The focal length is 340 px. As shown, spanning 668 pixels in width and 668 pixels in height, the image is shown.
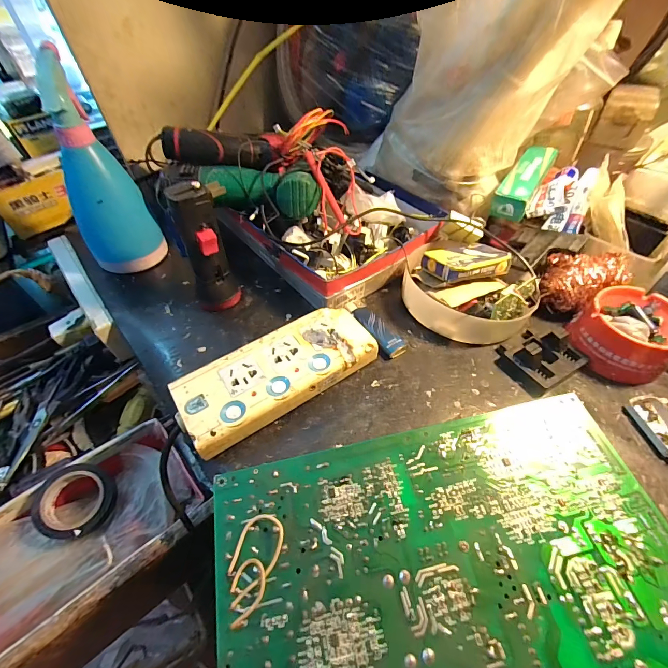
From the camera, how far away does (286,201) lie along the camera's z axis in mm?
376

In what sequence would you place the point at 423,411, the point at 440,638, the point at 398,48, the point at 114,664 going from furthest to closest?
the point at 114,664
the point at 398,48
the point at 423,411
the point at 440,638

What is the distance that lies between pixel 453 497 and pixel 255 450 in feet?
0.50

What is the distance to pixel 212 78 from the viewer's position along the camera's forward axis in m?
0.50

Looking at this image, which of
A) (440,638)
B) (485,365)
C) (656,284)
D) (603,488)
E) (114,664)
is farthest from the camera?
(114,664)

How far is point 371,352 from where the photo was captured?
31.2 centimetres

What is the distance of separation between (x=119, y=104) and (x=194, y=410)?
396 mm

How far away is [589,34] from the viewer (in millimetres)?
293

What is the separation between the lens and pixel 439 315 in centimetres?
34.2

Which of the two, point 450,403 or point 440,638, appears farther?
point 450,403

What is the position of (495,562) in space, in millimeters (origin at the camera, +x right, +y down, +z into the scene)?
(97, 137, 204)

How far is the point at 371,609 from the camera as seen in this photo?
0.19m

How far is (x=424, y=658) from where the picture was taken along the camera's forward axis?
178 millimetres

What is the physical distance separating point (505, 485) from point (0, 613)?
40.8cm

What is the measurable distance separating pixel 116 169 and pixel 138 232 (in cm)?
6.7

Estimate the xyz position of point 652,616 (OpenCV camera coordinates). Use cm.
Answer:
(17.5, 15.6, 18.8)

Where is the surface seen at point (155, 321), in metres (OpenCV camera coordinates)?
(-0.192, -0.013, 0.368)

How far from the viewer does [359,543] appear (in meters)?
0.21

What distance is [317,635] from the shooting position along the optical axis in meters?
0.18

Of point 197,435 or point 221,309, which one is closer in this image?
point 197,435

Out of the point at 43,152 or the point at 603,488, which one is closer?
the point at 603,488

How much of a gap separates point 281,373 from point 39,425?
32.9cm

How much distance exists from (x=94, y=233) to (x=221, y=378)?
24.4cm
